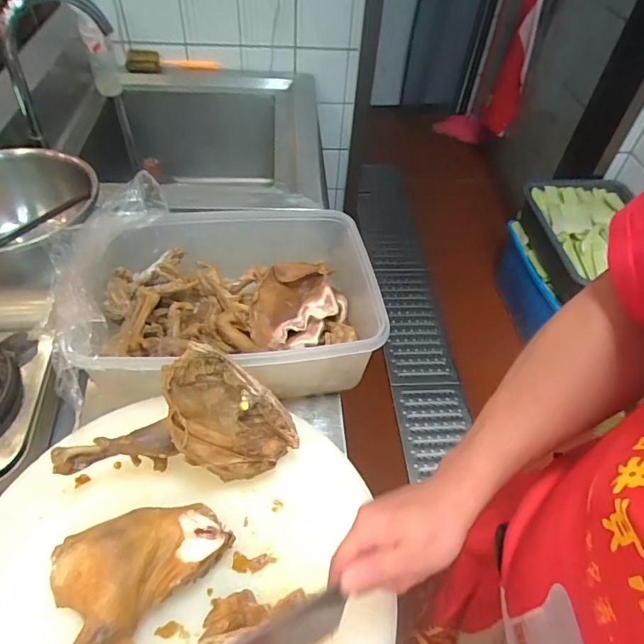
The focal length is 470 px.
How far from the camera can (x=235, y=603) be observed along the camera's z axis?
43.7 cm

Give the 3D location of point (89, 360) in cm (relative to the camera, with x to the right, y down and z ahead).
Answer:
(-25.7, 4.3, 51.8)

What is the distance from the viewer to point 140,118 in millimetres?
1422

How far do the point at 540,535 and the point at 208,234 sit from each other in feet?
1.961

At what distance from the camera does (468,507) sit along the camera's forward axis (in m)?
0.372

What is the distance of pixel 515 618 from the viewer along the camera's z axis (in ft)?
1.124

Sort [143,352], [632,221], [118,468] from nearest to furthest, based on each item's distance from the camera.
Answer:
1. [632,221]
2. [118,468]
3. [143,352]

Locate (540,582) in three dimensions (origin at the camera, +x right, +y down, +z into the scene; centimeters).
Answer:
(14.8, 17.6, 31.7)

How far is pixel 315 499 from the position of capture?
518 mm

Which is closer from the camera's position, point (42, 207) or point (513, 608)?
point (513, 608)

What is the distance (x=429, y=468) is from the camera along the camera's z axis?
4.694 feet

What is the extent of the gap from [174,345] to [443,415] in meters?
1.132

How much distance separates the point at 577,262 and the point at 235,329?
3.948ft

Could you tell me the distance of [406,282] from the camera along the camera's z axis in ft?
6.603

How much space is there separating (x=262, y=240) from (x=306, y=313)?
0.483 feet

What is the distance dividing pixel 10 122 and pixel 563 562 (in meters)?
1.148

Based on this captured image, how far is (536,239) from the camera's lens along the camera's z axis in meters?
1.590

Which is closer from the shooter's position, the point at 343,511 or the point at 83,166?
the point at 343,511

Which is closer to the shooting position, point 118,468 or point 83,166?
point 118,468

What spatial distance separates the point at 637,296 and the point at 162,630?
0.491m

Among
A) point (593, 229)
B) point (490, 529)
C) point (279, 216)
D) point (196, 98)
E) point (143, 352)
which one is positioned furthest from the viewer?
point (593, 229)

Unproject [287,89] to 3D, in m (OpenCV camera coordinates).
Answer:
(-0.104, -0.703, 1.415)

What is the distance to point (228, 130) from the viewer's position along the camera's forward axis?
1415 mm
